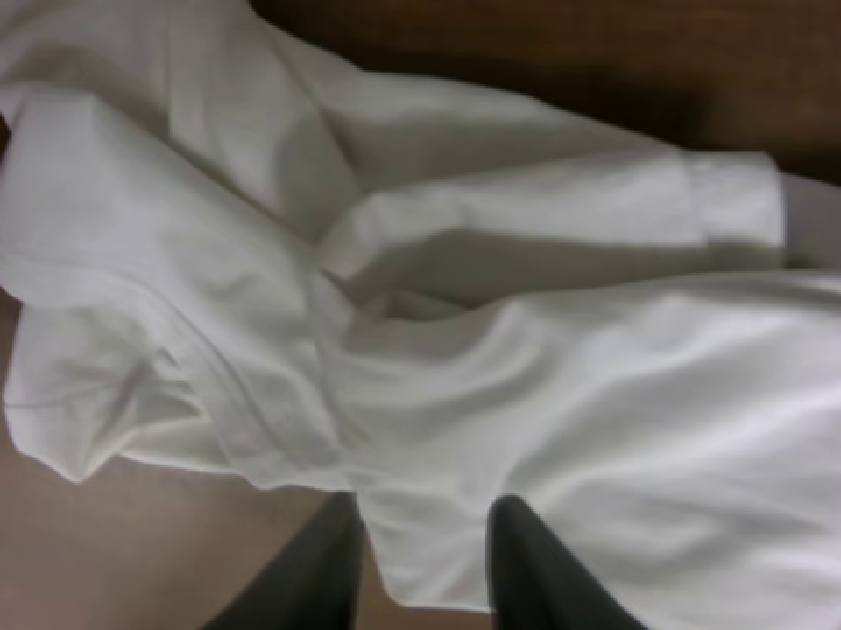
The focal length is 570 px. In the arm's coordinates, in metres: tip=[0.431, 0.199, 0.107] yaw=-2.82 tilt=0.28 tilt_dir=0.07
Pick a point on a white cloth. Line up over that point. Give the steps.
White cloth: at (398, 289)
Going straight down, the gripper lands at: (493, 347)
Gap right in the image ~ -0.033 m
Gap up in the image ~ 0.009 m
Image right, in the arm's axes = (cos(yaw), sin(yaw)) = (cos(-2.82), sin(-2.82)) = (-0.949, -0.316)
Image up, in the arm's axes = (-sin(yaw), cos(yaw)) = (0.316, -0.949)
Move = gap right * image right + gap up * image up = -0.033 * (-0.949, -0.316) + 0.009 * (0.316, -0.949) = (0.034, 0.002) m
Goal = tip + move = (0.431, 0.199) + (0.034, 0.002) = (0.465, 0.201) m
Length of the move = sqrt(0.034**2 + 0.002**2) = 0.034 m
Already lined up (within 0.02 m)? 0.034 >= 0.02, so no
